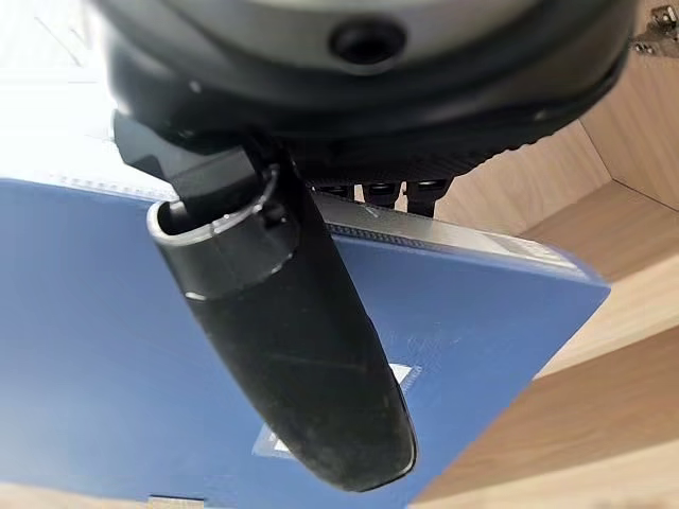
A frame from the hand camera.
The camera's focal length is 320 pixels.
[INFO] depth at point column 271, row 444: 17.5 centimeters
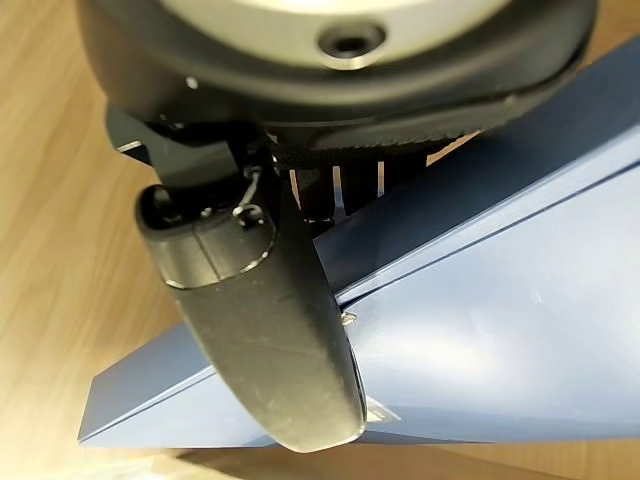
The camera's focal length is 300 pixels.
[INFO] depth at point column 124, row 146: 5.8 centimeters
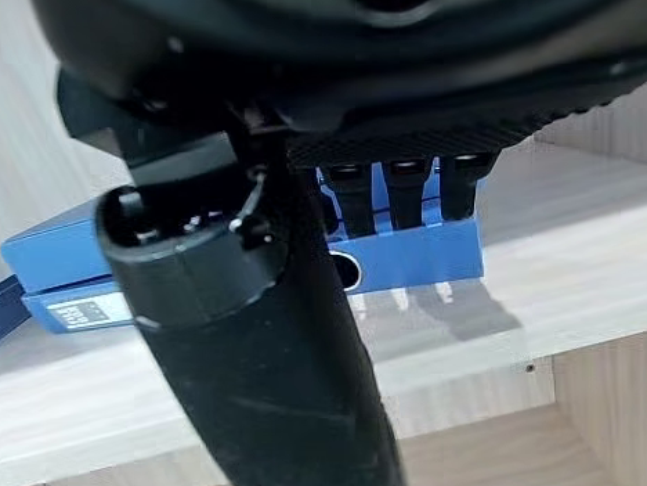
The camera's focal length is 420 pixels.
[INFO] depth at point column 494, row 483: 41.5 centimeters
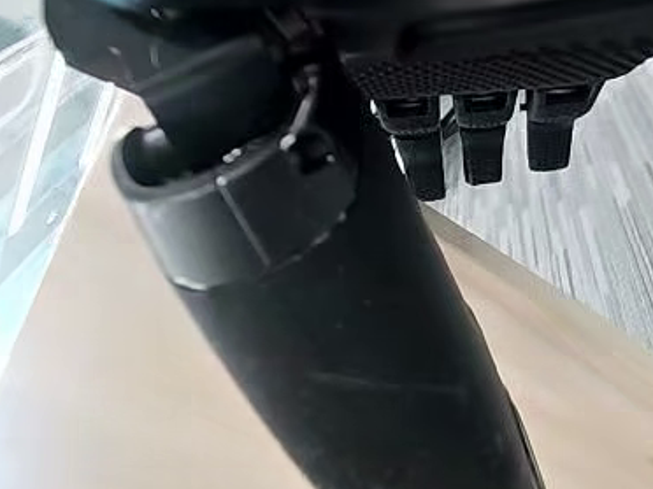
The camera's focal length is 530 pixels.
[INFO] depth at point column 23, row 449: 19.3 centimeters
